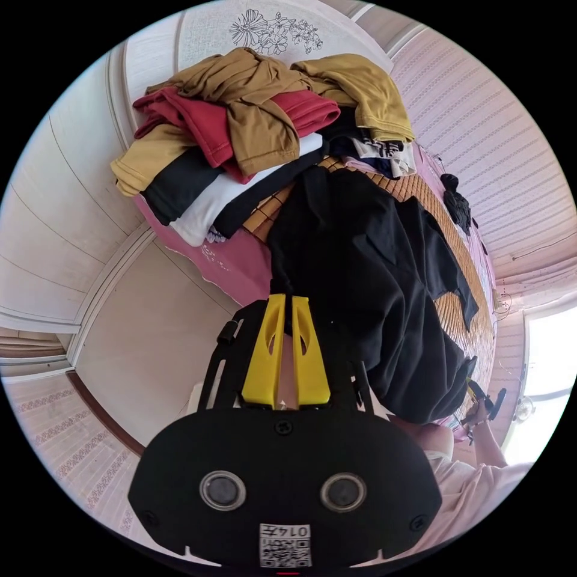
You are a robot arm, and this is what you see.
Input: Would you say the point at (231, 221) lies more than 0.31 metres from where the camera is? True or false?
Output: false
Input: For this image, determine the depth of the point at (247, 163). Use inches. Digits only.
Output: 6.8
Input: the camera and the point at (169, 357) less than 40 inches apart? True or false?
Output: true
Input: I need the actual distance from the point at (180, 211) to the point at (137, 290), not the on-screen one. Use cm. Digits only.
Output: 76.5
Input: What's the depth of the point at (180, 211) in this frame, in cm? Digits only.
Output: 19.5
